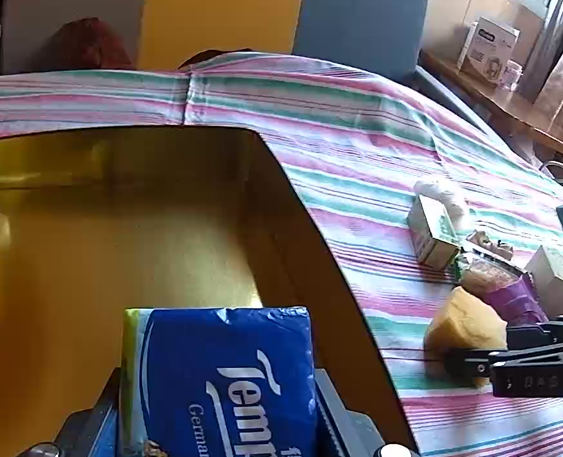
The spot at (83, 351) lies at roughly 19.3 cm from the camera.
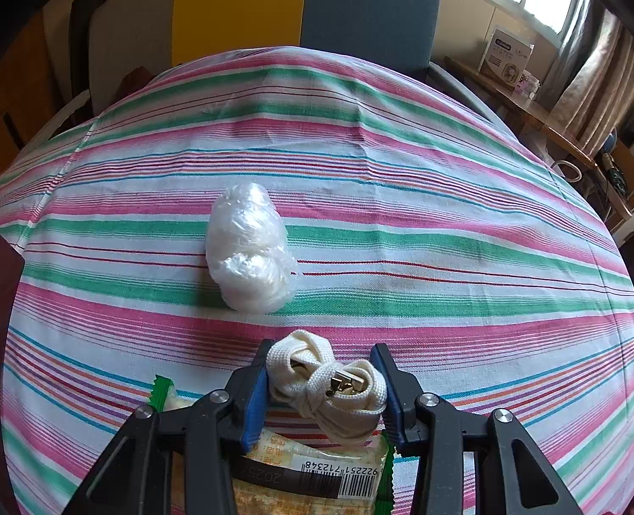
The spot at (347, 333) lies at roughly 12.3 cm from the camera.
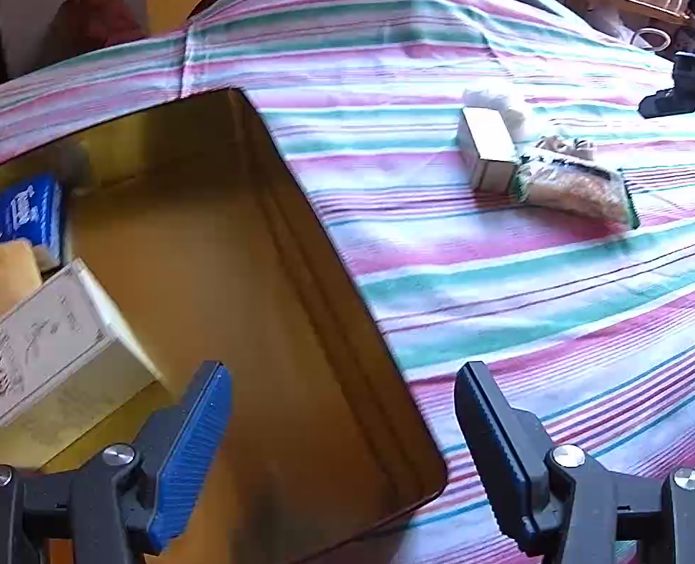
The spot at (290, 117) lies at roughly 33.8 cm from the camera.
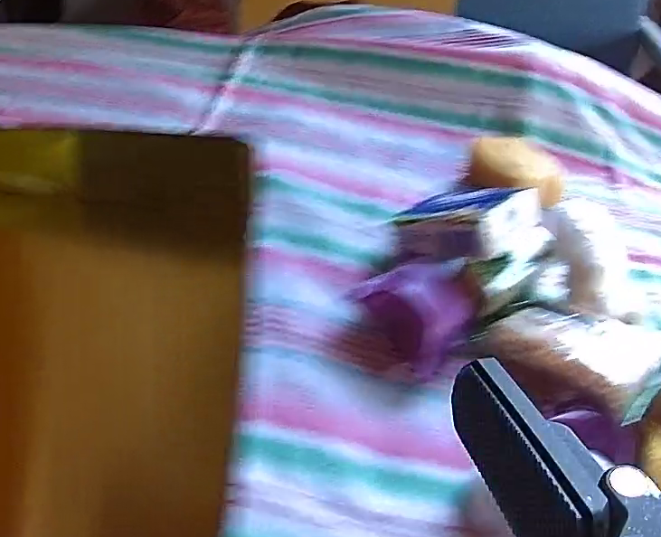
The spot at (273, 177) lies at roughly 35.3 cm from the camera.
